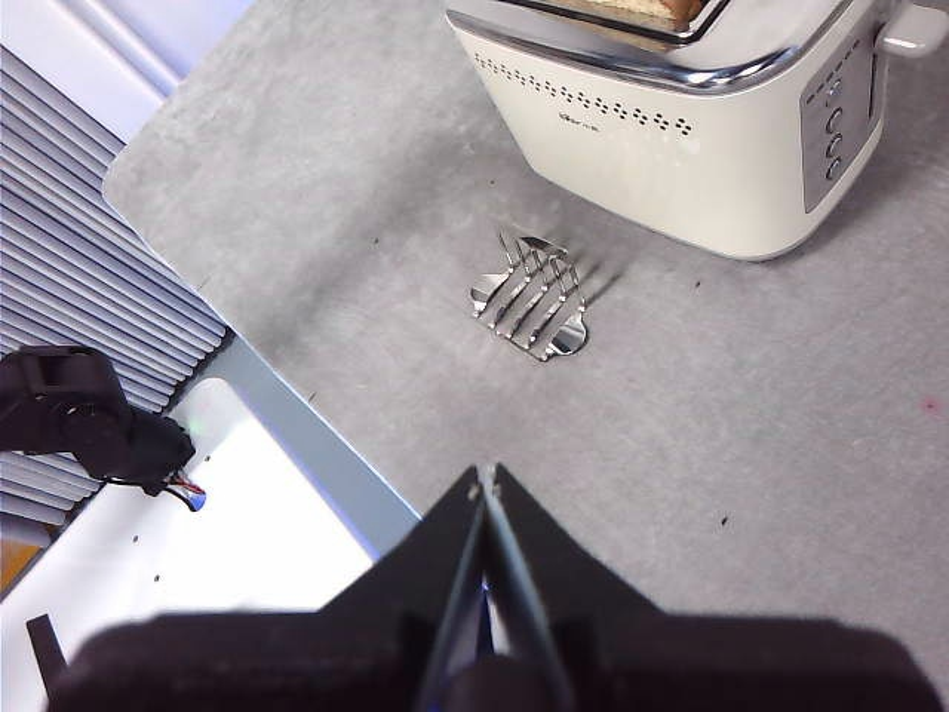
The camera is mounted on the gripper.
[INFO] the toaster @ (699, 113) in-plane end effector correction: right: 11 centimetres, up: 6 centimetres
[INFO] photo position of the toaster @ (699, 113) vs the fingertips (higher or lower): higher
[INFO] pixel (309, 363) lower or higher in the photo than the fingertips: higher
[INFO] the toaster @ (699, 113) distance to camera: 33 centimetres
